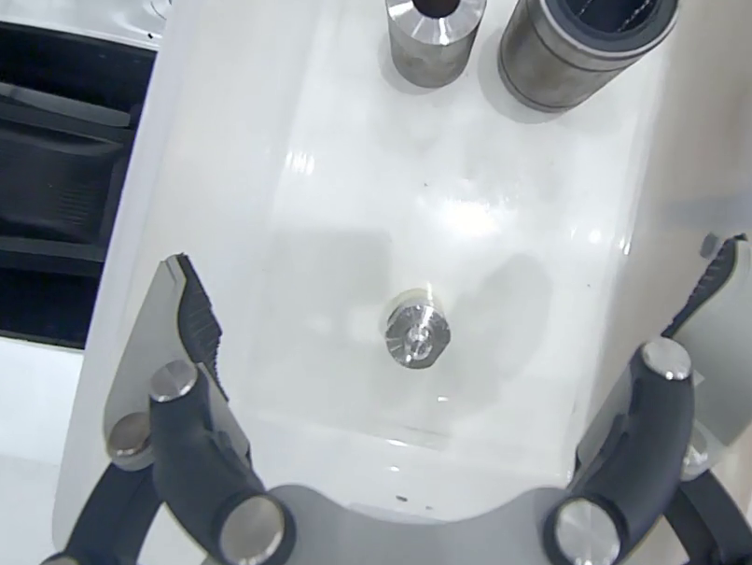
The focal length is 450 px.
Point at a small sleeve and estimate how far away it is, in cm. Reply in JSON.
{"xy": [434, 18], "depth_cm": 17.5}
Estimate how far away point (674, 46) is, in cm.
21.6
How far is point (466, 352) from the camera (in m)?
0.216
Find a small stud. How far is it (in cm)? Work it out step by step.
Position in the image: (417, 335)
Edges: (398, 297), (432, 365)
Size in pixels = sqrt((432 - 398)**2 + (365 - 297)**2) = 76 px
Physical size ~ 2.9 cm
Depth = focal length * physical size / size in pixels = 450 * 2.9 / 76 = 17.2 cm
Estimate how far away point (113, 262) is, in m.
0.112
